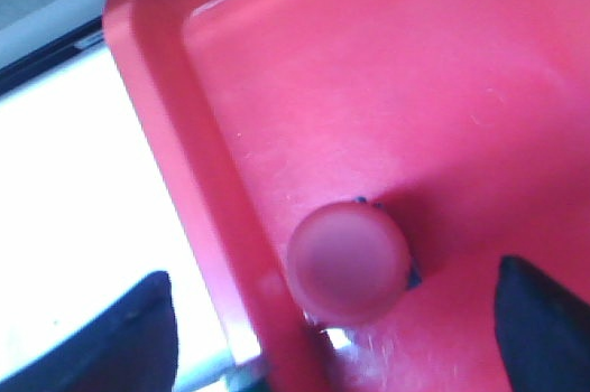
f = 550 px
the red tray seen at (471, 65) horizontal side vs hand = right
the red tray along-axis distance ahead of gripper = 144 millimeters
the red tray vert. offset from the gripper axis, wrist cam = up by 23 millimeters
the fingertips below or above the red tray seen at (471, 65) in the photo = below
